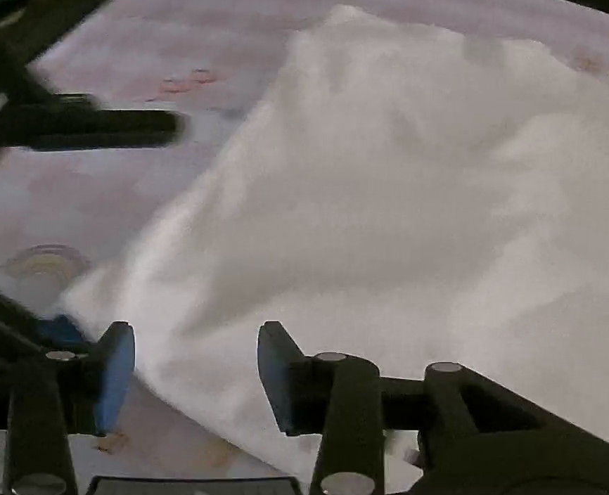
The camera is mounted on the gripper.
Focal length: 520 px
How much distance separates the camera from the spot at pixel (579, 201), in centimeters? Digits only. 27.9
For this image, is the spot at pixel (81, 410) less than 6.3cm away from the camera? no
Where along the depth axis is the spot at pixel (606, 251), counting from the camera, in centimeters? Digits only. 25.9
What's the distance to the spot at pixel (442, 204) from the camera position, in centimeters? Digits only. 28.7
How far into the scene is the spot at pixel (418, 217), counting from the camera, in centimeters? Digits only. 28.3
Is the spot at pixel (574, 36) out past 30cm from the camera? yes
